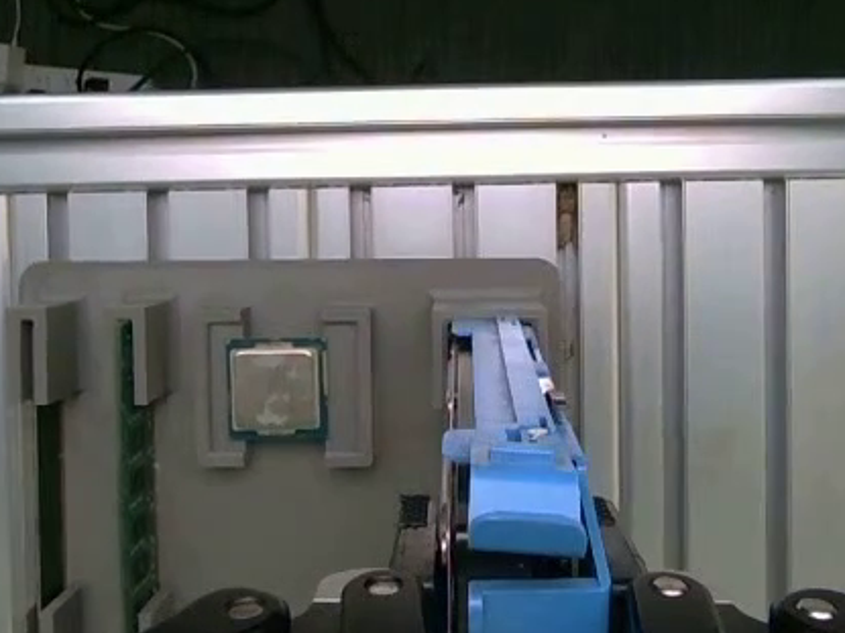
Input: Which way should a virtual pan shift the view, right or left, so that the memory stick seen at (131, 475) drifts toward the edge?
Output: Right
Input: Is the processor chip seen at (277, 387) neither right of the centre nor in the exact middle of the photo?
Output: Yes
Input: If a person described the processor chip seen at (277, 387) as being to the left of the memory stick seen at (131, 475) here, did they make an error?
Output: Yes
